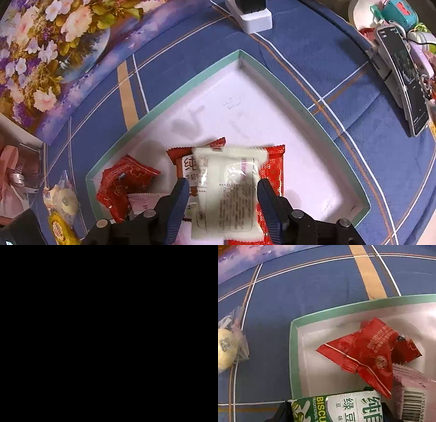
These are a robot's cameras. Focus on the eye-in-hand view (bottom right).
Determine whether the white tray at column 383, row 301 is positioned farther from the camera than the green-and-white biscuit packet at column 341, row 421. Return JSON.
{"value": true}

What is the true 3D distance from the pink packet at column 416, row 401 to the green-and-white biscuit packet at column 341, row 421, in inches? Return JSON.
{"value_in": 2.3}

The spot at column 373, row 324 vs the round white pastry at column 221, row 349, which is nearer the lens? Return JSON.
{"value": "spot at column 373, row 324"}

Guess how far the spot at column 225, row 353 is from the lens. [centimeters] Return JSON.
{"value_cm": 15.8}

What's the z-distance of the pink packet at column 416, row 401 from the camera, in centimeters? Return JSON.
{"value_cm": 9.0}

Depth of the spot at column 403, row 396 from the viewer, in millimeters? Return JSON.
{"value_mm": 95}

